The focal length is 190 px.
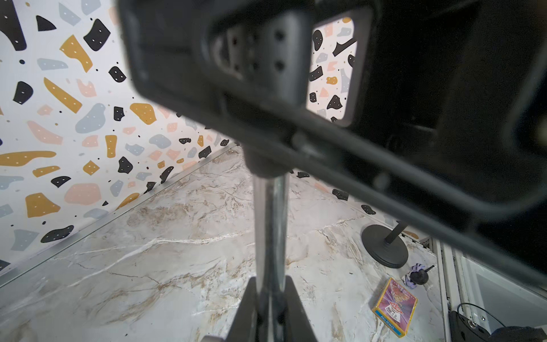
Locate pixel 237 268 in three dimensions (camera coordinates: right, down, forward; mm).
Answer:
(-69, 181, 411)

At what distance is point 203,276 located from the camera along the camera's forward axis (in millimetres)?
387

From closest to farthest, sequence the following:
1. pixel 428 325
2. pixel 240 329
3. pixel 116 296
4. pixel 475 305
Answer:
pixel 240 329, pixel 116 296, pixel 428 325, pixel 475 305

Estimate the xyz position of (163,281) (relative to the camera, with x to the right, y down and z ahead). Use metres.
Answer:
(-0.204, 0.187, 0.369)

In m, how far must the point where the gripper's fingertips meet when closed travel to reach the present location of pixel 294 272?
0.363

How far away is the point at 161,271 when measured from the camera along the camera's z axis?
38.1 centimetres

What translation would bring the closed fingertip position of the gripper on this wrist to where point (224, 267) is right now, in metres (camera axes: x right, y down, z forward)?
(-0.095, 0.127, 0.312)

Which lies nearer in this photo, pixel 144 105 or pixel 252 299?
pixel 252 299

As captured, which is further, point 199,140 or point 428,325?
point 199,140

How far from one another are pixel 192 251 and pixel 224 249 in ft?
0.229

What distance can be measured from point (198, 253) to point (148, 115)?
32.4cm

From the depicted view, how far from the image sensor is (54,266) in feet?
1.170

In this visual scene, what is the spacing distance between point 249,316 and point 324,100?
59.5 centimetres

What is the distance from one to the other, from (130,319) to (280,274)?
39.4 centimetres

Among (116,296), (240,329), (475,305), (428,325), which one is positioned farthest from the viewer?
(475,305)

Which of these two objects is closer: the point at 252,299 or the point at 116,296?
the point at 252,299

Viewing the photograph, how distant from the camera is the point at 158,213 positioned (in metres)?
0.474

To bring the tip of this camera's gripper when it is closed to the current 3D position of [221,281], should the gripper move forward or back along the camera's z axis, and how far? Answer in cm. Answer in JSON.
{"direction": "forward", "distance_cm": 29.2}

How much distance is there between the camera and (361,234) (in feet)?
1.732

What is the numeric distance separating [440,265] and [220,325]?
1.841 ft

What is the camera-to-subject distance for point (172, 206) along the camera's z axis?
49.4 centimetres

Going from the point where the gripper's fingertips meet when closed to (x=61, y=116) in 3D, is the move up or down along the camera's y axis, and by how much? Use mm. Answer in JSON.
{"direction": "up", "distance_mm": 149}

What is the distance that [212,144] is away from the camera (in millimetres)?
695

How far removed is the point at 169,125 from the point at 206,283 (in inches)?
15.02

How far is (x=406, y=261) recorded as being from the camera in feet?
1.568

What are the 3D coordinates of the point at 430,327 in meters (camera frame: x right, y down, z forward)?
(0.328, 0.285, 0.389)

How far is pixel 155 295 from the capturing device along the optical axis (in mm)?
351
